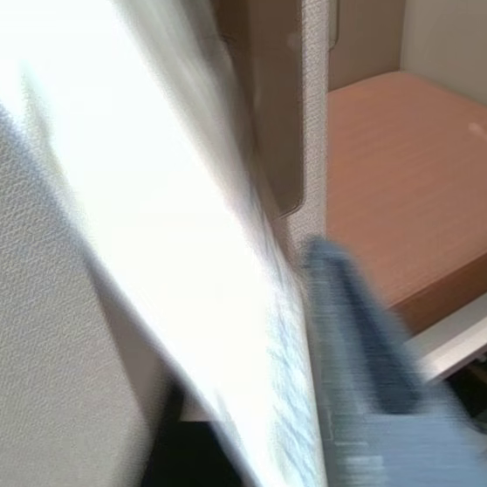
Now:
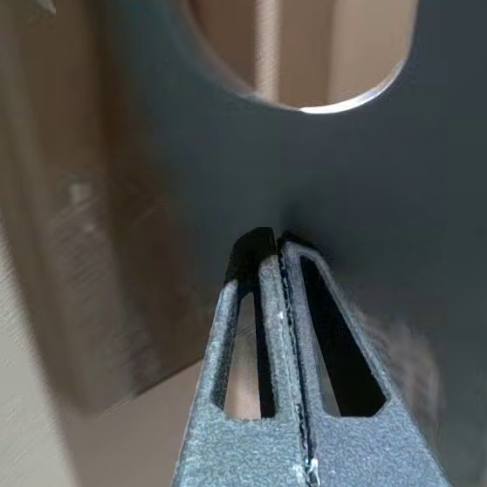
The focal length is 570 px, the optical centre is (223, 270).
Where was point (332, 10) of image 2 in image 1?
out of view
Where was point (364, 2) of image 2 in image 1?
out of view
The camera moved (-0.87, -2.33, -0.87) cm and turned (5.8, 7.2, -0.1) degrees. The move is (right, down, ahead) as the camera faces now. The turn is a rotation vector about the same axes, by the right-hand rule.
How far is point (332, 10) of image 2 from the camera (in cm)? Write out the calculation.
In image 1: out of view, so can't triangulate
Depth ≈ 96.2 cm
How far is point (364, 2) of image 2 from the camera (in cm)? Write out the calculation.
In image 1: out of view, so can't triangulate
Depth ≈ 91.3 cm
